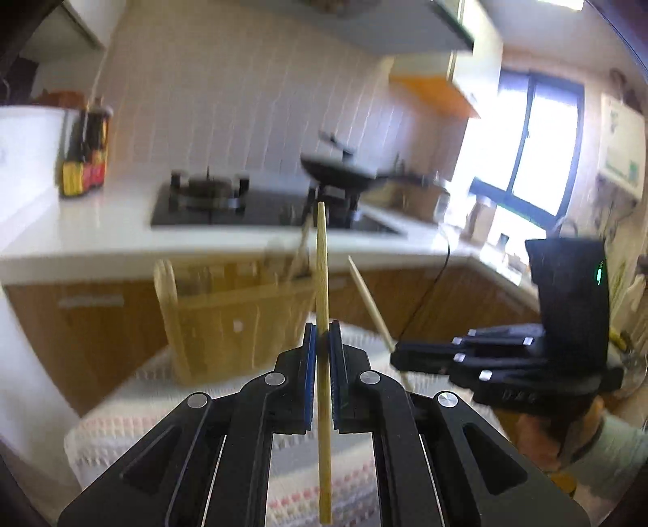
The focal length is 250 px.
[INFO] depth order the point at x=458, y=116 vs the point at x=377, y=233 - farther: The point at x=458, y=116
[INFO] 3D dist the point at x=517, y=219 to the point at x=377, y=233: 1.19 m
[INFO] the point at x=493, y=175 z-depth: 1.28 m
[INFO] est. distance the point at x=512, y=211 to the point at x=462, y=238: 0.53 m
[INFO] depth of the point at x=462, y=238: 1.13 m
[INFO] depth at the point at x=517, y=219: 1.19 m
[INFO] camera range to the point at x=501, y=173: 1.23 m
[INFO] straight-line distance the point at x=493, y=175 to the point at x=501, y=173: 0.06 m
